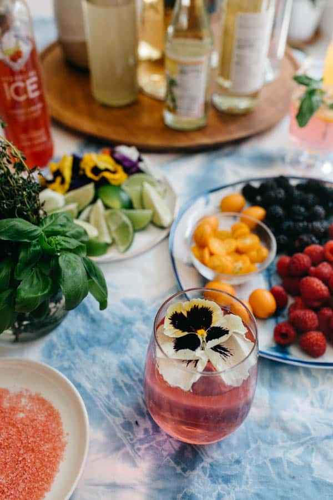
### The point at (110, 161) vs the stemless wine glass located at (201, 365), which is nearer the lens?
stemless wine glass located at (201, 365)

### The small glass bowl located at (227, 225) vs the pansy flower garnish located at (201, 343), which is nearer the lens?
pansy flower garnish

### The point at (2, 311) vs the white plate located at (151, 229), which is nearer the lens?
point at (2, 311)

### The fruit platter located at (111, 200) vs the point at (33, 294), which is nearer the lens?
point at (33, 294)

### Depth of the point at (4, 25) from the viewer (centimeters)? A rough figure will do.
76

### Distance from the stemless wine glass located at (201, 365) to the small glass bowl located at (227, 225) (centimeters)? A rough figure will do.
25

